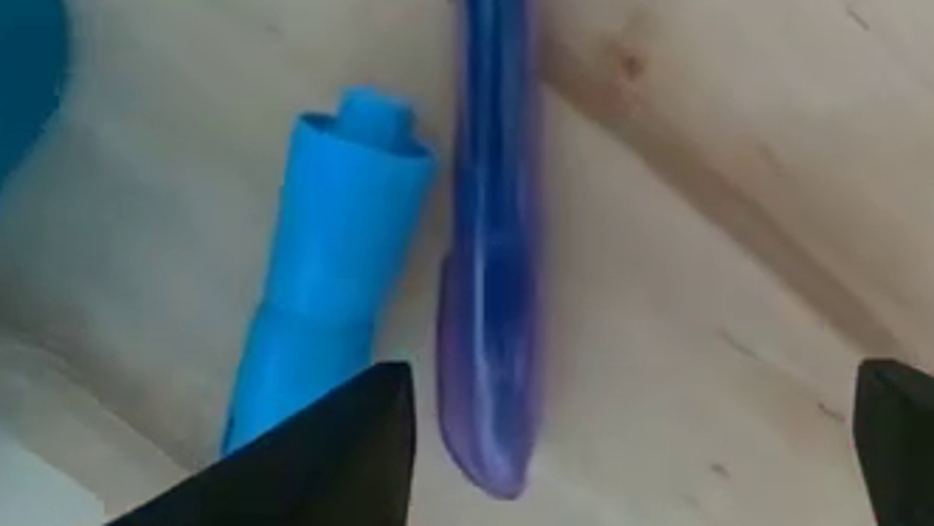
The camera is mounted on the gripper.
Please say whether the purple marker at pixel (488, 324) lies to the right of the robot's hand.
No.
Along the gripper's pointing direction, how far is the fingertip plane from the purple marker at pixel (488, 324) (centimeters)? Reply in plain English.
Counting only the direction the gripper points, the purple marker at pixel (488, 324) is ahead of the jaw tips by 1.8 centimeters.
